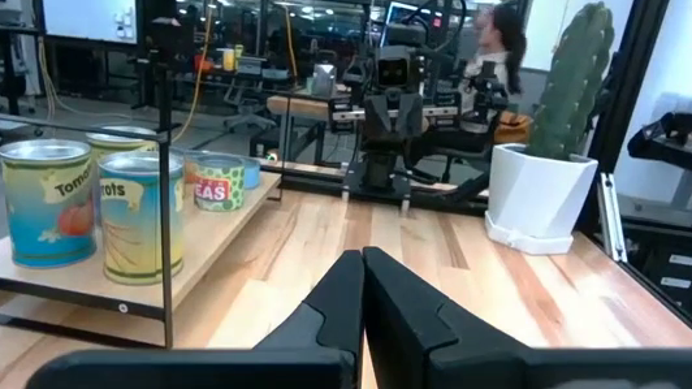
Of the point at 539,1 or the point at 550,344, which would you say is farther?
the point at 539,1

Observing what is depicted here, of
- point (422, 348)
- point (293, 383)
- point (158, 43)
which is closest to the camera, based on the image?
point (293, 383)

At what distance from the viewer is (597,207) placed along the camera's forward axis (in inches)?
28.09

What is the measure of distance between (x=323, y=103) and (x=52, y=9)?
287.1cm

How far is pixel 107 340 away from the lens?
0.339 metres

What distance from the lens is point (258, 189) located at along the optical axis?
609mm

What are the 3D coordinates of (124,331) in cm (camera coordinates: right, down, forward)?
(-19.1, 11.8, 35.1)

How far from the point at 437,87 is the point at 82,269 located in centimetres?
49.4

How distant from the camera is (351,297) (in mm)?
76

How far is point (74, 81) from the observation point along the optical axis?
357.4 centimetres

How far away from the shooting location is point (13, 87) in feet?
10.819

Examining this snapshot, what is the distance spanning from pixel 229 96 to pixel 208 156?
10.025 ft

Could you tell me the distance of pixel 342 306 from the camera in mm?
72

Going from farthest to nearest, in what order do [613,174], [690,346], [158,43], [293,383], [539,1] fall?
[539,1] → [158,43] → [613,174] → [690,346] → [293,383]

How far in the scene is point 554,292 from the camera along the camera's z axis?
1.733 ft

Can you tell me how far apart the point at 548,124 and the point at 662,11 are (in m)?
0.259

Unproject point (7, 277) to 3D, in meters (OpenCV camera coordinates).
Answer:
(-0.279, 0.068, 0.328)

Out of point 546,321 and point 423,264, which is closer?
point 546,321

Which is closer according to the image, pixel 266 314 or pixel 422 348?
pixel 422 348

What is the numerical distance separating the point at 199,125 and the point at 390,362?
140.97 inches

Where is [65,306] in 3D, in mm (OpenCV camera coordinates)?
(-259, 103, 372)

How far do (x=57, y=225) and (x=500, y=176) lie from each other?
56.9cm

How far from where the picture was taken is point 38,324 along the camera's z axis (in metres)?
0.344
